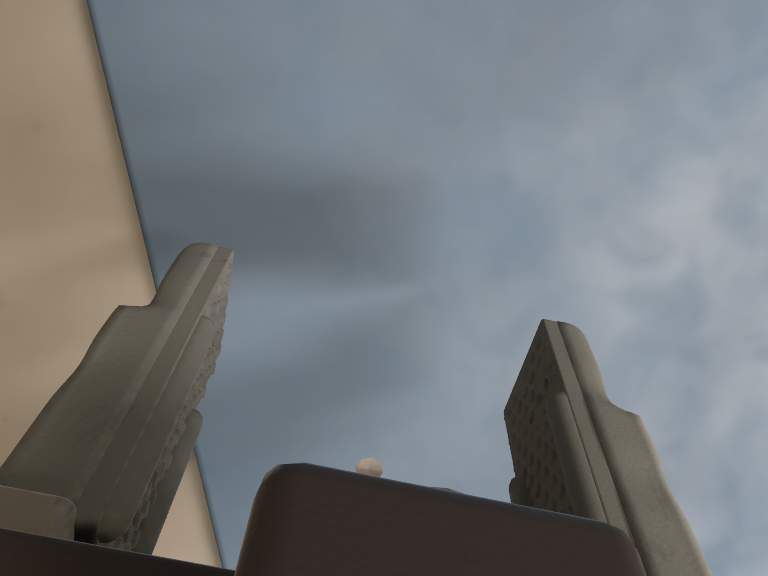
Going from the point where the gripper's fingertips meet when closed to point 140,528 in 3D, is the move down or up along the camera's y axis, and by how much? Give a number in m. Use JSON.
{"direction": "down", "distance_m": 0.027}

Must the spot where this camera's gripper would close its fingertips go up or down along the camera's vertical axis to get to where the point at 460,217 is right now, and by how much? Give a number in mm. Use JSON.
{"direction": "up", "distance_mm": 32}

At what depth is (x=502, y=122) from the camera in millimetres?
203

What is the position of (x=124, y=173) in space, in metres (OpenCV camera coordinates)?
(-0.078, -0.034, 0.208)

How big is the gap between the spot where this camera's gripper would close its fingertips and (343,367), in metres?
0.058

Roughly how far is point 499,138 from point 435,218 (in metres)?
0.030

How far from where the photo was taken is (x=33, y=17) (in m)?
0.200

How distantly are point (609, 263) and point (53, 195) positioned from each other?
0.557ft

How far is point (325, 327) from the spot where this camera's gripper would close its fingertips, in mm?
55

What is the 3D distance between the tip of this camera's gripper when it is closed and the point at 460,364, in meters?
0.064

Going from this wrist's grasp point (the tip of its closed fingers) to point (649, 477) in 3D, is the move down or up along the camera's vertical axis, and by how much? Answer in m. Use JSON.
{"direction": "down", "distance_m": 0.020}

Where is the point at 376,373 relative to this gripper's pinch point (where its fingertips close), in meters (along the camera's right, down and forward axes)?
(-0.001, 0.016, 0.056)

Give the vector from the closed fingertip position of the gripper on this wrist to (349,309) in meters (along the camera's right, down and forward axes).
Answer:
(-0.009, -0.004, 0.052)

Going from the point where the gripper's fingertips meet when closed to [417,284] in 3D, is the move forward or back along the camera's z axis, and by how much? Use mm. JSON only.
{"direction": "forward", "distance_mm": 52}

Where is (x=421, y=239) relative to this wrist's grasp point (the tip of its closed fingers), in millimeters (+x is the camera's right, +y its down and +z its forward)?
(13, -25, 50)

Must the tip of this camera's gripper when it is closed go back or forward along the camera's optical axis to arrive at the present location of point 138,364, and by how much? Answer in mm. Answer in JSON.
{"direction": "back", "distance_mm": 50}

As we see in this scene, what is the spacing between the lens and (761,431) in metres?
0.223

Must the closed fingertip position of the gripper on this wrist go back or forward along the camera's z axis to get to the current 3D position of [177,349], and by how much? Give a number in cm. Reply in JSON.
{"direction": "back", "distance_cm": 4.4}

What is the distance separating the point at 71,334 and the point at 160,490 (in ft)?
0.384

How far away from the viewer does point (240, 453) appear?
216 mm
